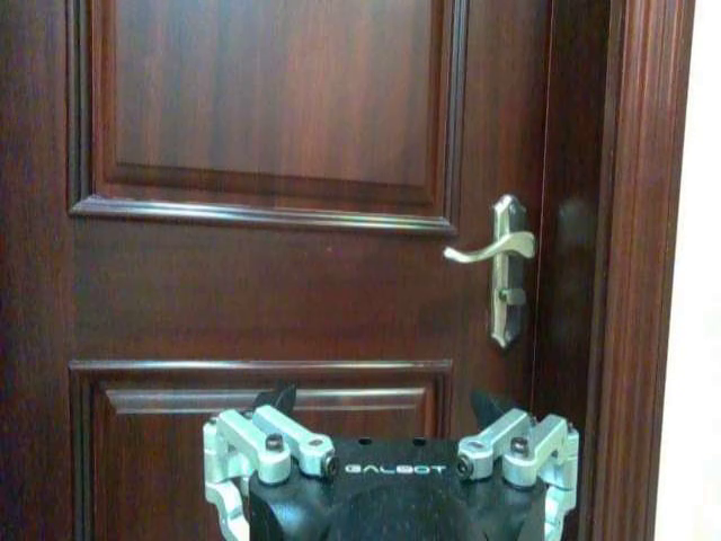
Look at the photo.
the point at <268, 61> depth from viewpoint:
43.5 centimetres
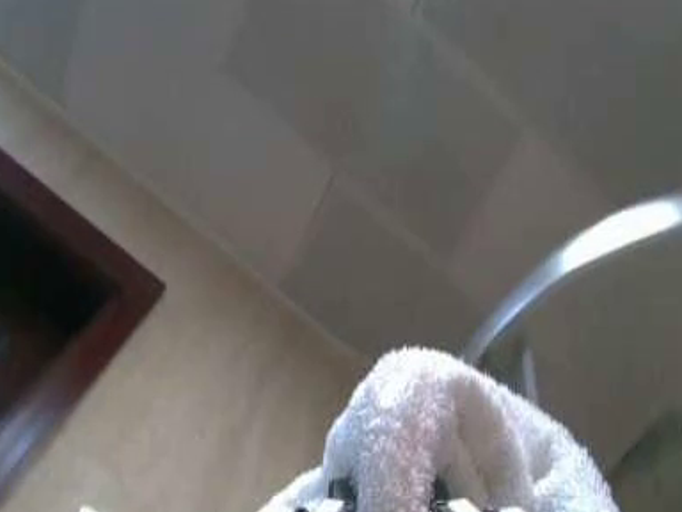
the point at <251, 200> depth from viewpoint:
137.4 centimetres
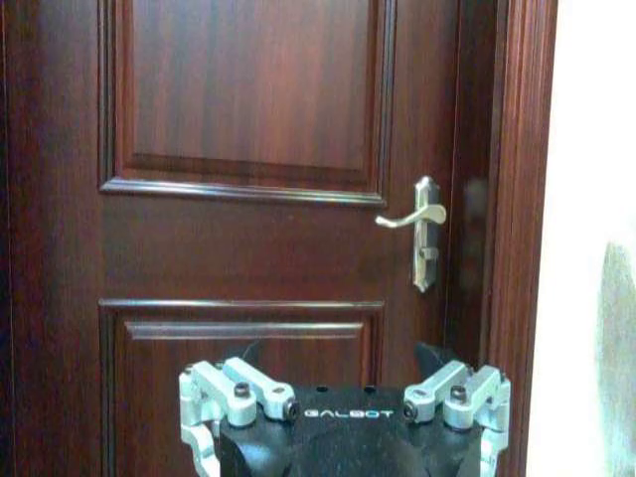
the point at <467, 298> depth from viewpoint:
52.9 centimetres
